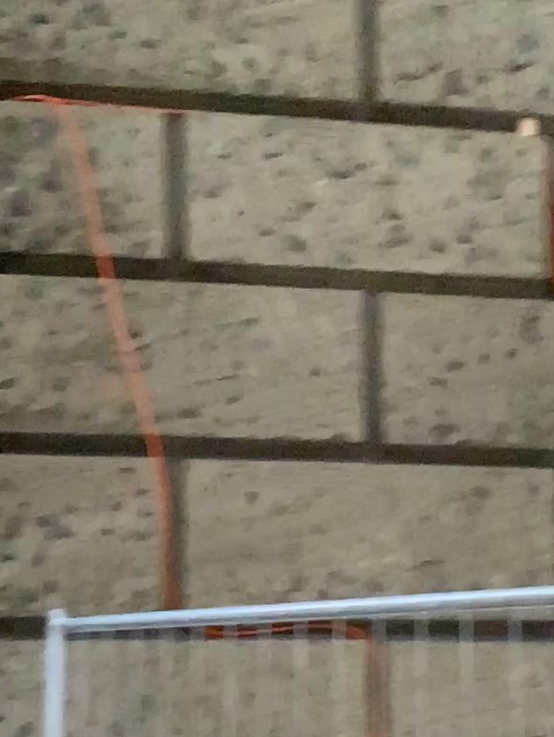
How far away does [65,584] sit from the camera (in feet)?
12.2

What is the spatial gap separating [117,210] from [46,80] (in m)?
0.42

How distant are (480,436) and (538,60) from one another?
1206 millimetres

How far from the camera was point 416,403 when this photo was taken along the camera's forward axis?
3.99 m

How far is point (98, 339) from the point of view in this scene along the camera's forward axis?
387cm

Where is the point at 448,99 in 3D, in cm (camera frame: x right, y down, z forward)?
(51, -80, 423)

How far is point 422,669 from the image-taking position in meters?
3.69

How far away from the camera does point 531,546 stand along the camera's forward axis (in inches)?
155

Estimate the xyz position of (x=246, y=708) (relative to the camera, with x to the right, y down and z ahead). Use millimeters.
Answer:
(-81, 915, 3650)

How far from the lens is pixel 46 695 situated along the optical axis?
10.5 feet

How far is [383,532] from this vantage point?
3.87 m

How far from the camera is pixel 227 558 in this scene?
3764mm

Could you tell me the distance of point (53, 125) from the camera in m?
4.00

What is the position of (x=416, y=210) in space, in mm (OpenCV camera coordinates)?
(407, -463, 4128)
